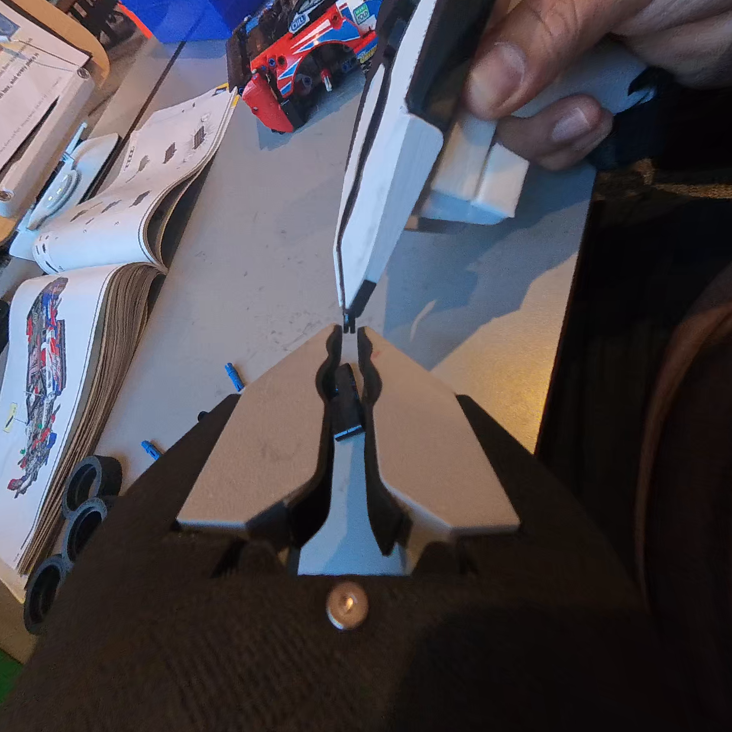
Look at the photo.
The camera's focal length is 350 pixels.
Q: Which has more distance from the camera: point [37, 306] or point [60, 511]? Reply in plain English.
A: I'd go with point [37, 306].
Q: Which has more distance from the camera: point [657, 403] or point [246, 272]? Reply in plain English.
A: I'd go with point [246, 272].
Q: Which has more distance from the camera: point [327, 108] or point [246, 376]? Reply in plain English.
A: I'd go with point [327, 108].
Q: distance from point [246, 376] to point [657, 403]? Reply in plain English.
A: It's about 23.8 cm.
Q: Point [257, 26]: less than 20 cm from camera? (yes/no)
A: no
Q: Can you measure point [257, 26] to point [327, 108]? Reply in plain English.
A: Straight line: 9.7 cm.
